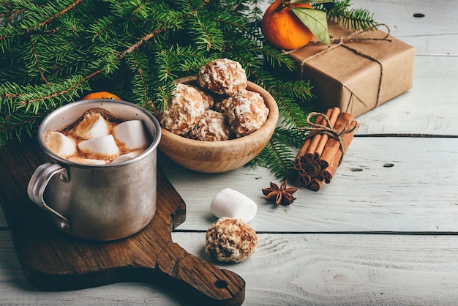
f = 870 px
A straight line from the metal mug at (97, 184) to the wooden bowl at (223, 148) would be 0.11 metres long.
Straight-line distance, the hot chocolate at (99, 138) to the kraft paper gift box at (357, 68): 0.25 metres.
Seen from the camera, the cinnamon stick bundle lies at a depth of 0.69 metres.
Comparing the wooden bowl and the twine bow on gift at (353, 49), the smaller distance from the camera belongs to the wooden bowl.
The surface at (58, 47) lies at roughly 0.69 metres from the camera.
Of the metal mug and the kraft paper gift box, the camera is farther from the kraft paper gift box.
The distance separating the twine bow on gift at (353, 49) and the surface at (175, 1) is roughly 0.16 metres.
